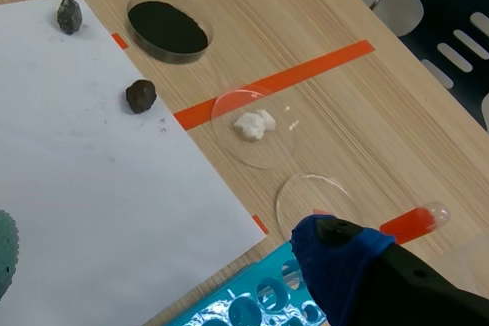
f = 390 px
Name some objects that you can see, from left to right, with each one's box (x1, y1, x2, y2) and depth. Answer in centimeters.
1. dark rock: [125, 80, 157, 113]; 32.7 cm
2. white chunk: [234, 113, 265, 141]; 35.8 cm
3. white chunk: [257, 109, 276, 131]; 37.2 cm

